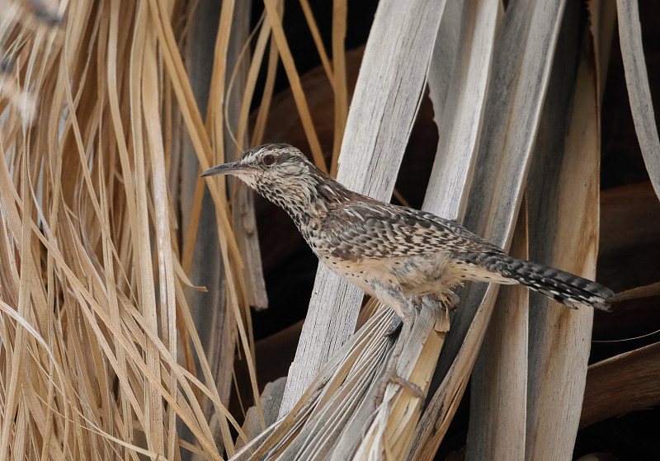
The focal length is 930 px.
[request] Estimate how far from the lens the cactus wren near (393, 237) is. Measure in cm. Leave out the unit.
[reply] 40.6
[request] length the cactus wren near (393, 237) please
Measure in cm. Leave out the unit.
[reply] 18.5
